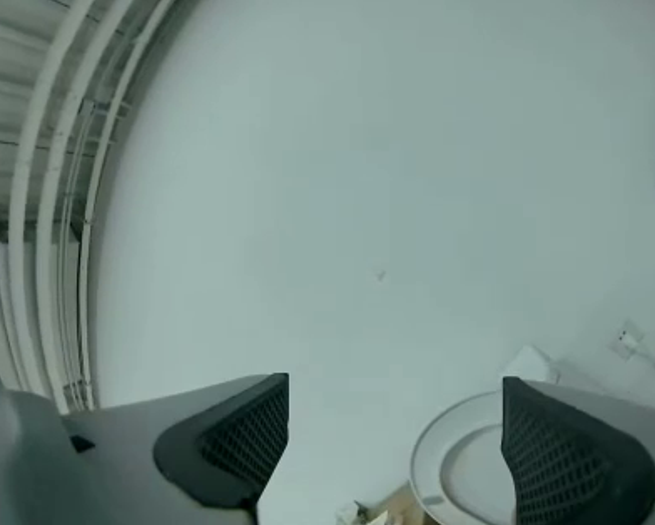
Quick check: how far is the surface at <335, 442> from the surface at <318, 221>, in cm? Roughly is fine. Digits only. 63
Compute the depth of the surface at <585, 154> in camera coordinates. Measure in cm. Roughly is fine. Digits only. 35
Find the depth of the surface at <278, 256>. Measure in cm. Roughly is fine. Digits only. 69
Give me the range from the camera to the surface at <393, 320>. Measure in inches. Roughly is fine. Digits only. 22
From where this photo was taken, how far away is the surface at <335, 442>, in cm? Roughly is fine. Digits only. 67
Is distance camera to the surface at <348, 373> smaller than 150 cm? Yes.
